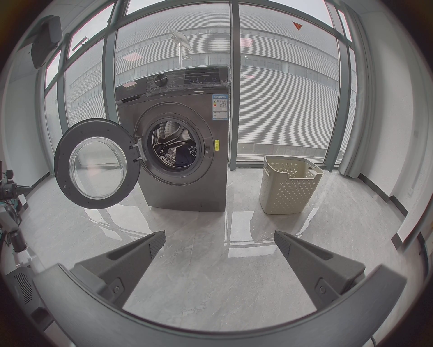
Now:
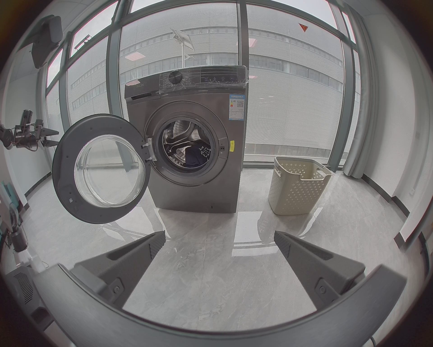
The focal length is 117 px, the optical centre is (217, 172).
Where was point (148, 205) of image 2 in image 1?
[141, 204]
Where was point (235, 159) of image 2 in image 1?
[220, 158]
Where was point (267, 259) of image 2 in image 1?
[254, 258]
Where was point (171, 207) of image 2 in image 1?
[162, 205]
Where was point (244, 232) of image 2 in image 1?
[232, 231]
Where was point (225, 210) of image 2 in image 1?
[215, 208]
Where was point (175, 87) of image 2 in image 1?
[161, 89]
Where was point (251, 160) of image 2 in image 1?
[245, 159]
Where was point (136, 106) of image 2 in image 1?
[126, 108]
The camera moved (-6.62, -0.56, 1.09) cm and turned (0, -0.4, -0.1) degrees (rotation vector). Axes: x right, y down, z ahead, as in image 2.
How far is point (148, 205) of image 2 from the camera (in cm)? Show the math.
Match in image 1: (141, 204)
Lens distortion: too large to triangulate
Depth ≈ 83.8 cm
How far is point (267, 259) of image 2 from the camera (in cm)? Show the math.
Match in image 1: (254, 258)
Lens distortion: too large to triangulate
Depth ≈ 49.4 cm
